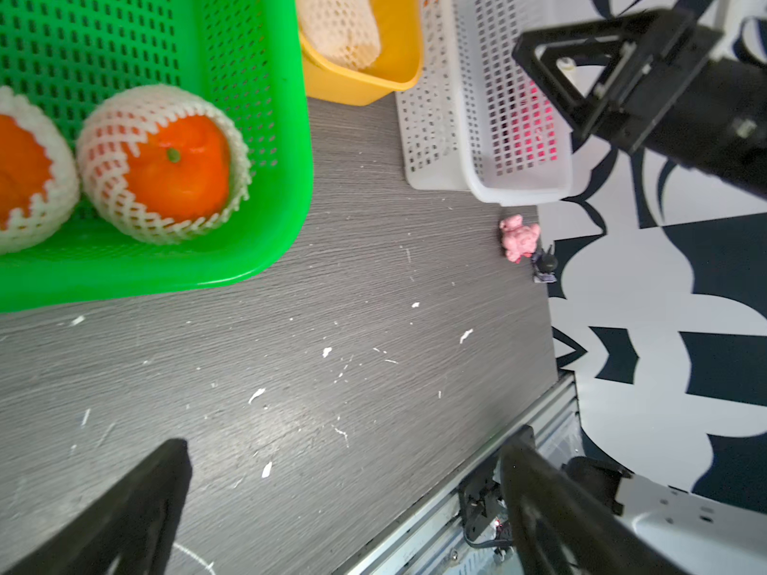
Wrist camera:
The green basket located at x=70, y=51 is how far from the camera (cm)? Answer: 20.2 cm
Is the green basket positioned to the left or right of the gripper in this frame? Answer: Left
In the hand cam, gripper up or down to aim squarely at the green basket? Answer: Up
